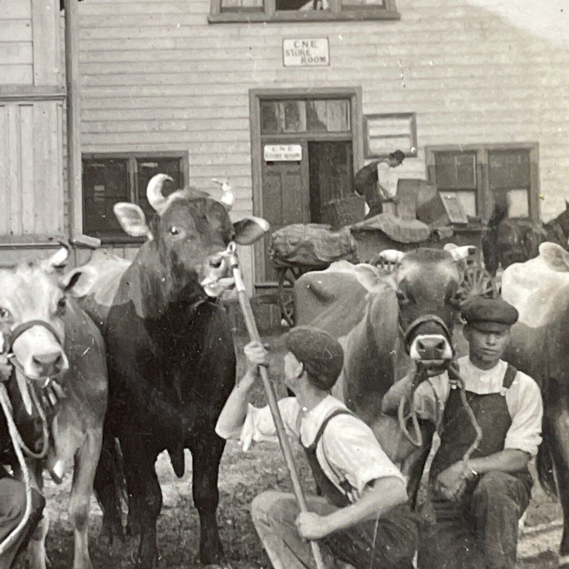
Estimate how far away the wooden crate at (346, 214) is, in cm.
393.6
